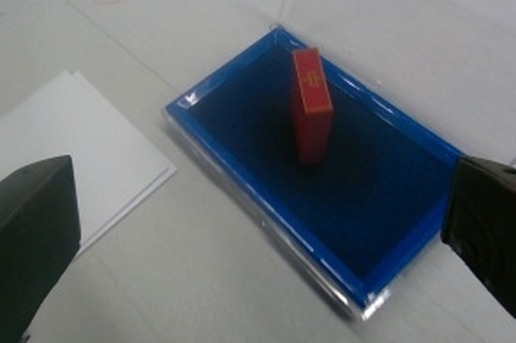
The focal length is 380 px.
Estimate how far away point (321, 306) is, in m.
0.16
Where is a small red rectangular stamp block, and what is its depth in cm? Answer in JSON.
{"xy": [312, 108], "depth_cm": 14.3}
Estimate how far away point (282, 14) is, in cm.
25.2
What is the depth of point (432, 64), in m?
0.22
